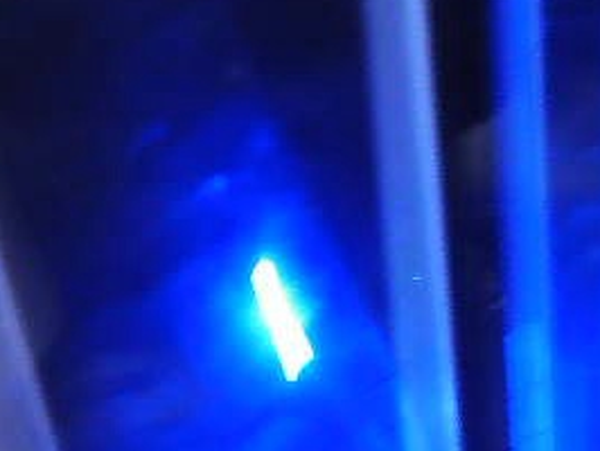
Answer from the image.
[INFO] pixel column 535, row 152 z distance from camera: 4.4 inches
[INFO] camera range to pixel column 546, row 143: 4.4 inches
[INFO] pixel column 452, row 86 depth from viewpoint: 4.7 inches
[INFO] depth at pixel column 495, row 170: 4.7 inches
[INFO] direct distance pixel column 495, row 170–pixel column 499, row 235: 0.3 inches
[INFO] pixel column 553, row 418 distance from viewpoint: 5.2 inches
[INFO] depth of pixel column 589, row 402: 5.1 inches
